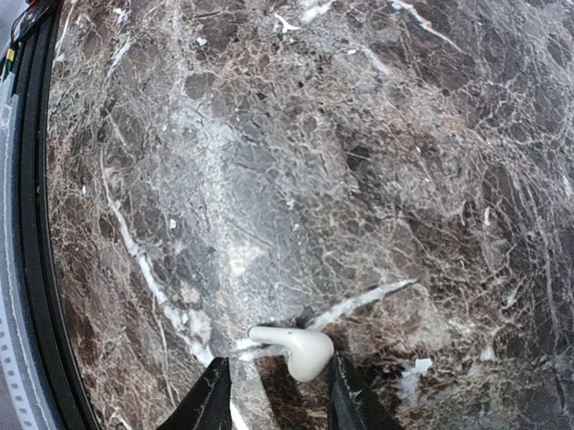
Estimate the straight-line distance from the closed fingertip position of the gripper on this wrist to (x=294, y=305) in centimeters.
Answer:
2.5

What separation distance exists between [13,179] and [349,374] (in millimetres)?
270

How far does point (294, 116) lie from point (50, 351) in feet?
0.666

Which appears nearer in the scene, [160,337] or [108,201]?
[160,337]

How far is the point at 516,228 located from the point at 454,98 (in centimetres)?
5.5

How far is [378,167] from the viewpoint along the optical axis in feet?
0.348

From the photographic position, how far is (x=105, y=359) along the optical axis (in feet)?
0.435

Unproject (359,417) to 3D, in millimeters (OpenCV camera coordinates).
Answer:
(19, 48, 60)

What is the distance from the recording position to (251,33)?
0.432 feet

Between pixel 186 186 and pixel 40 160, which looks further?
pixel 40 160

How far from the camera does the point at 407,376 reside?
0.093 metres

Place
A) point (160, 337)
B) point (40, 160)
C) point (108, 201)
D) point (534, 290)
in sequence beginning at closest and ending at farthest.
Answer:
point (534, 290), point (160, 337), point (108, 201), point (40, 160)

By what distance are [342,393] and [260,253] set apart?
58 mm

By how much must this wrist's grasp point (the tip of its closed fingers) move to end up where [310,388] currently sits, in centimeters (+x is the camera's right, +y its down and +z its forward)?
(1.2, 1.2, 0.9)

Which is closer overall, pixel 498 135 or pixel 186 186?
pixel 498 135

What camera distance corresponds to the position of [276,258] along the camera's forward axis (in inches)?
4.45

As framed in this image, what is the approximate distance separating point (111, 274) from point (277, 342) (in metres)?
0.091

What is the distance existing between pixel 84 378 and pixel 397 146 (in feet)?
0.652

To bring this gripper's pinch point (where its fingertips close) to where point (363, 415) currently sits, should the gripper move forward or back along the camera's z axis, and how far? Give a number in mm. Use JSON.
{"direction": "back", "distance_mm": 33}

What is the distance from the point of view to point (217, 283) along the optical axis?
11.9 centimetres

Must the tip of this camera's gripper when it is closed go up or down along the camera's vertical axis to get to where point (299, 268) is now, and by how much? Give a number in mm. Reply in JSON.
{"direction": "up", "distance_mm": 33}

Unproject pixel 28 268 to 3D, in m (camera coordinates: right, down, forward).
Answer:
(-0.175, 0.037, 0.164)

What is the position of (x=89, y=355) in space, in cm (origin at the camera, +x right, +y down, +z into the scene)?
(-10.5, 7.7, 13.7)

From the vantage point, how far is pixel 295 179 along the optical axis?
115 mm

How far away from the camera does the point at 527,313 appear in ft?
0.269

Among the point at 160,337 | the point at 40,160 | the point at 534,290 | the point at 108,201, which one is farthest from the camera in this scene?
the point at 40,160

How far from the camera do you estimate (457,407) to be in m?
0.085
